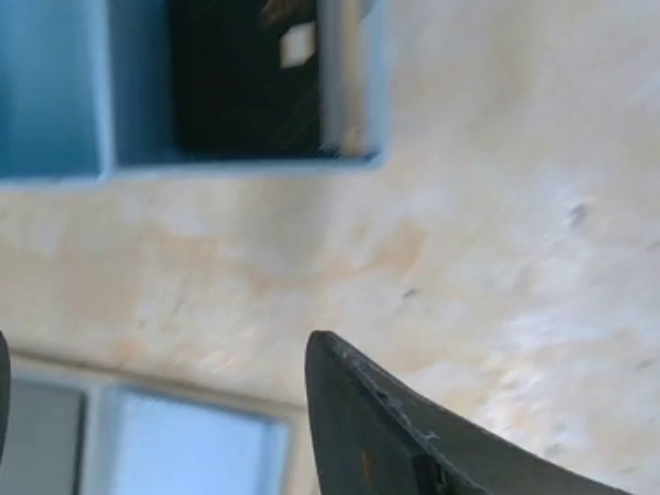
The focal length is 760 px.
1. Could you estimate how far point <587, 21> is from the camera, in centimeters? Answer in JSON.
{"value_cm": 26.0}
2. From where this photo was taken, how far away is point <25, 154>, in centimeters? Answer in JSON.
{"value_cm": 27.2}
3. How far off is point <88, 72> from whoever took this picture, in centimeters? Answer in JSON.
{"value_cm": 26.6}
